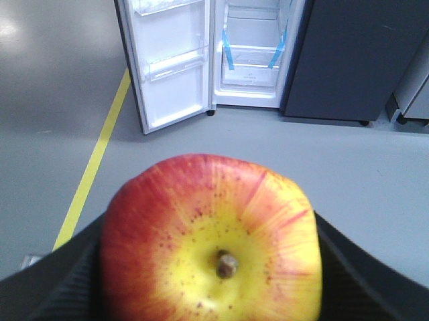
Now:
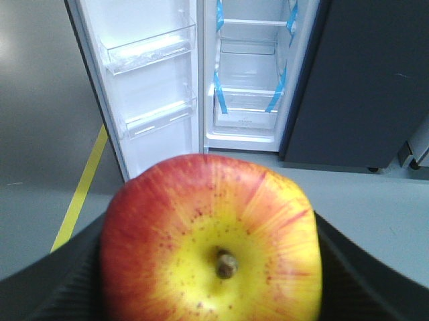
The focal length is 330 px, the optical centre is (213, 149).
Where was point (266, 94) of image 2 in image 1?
[269, 50]
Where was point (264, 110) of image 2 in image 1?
[267, 65]
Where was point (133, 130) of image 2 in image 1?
[153, 74]
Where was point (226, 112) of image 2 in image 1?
[232, 68]
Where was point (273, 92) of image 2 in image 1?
[275, 48]
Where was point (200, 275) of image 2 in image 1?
moved
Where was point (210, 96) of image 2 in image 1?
[219, 53]
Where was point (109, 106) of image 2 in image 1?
[135, 48]
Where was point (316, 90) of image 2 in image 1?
[313, 42]
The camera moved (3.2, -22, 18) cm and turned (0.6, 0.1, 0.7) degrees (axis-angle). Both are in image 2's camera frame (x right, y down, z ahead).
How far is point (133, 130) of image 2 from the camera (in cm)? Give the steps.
Match in image 1: (153, 74)
Lens distortion: small
With the camera's turn undone = (153, 74) rotated by (-0.6, -0.1, -0.7) degrees = (152, 78)
Disparity in y = 78 - 130 = -52 px
Pixels from centre = 78 - 149 = -71 px
Depth = (focal length × move down - pixels from centre × move ahead) / disparity = (330 × (-22) - (-71) × 18) / (-52) = (-7260 - (-1278)) / (-52) = -5982 / (-52) = 115.0 cm
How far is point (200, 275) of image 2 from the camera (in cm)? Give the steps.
Match in image 1: it moved, so can't triangulate
Depth ≈ 8.8 cm
